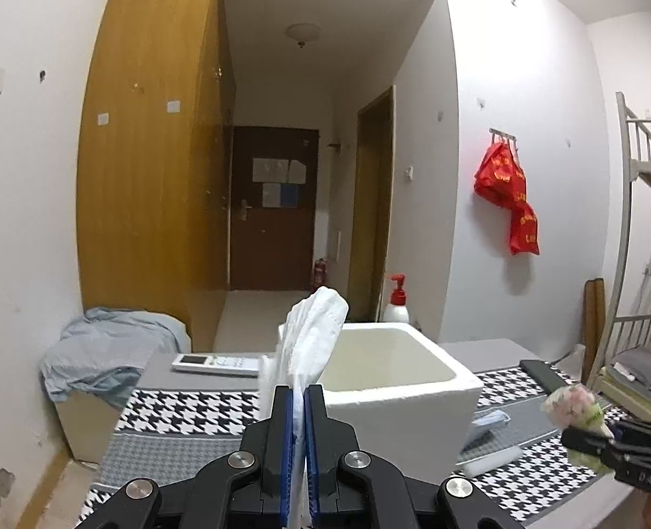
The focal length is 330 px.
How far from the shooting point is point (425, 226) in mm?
1870

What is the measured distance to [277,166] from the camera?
3899mm

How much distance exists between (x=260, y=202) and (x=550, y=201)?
313.9cm

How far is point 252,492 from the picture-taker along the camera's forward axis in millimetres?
63

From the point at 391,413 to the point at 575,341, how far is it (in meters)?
2.629

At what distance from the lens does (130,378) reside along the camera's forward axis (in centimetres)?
95.9

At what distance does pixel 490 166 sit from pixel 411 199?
2.095 ft

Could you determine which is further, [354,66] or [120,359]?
[354,66]

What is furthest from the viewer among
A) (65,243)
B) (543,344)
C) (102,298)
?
(543,344)

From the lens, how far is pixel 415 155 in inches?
77.31

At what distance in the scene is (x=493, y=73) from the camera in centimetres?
148.2

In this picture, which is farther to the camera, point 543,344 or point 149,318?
point 543,344

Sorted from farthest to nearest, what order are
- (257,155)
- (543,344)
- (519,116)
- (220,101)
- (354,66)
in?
(257,155) → (354,66) → (220,101) → (543,344) → (519,116)

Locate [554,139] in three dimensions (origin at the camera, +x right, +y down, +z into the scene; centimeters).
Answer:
(148.3, -85.8, 164.3)

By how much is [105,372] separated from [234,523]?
119.6 cm

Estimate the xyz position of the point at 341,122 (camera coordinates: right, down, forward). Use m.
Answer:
(0.206, -1.646, 3.578)

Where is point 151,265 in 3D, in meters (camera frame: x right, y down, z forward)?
(-0.811, -0.013, 1.394)

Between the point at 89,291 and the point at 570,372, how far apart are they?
3.015 meters

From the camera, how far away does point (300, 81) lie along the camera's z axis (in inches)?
137.18

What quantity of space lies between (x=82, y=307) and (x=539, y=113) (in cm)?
282.8

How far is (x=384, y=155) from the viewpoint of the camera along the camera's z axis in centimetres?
254.0

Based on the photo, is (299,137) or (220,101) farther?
(299,137)

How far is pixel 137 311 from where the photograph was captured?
136.7cm
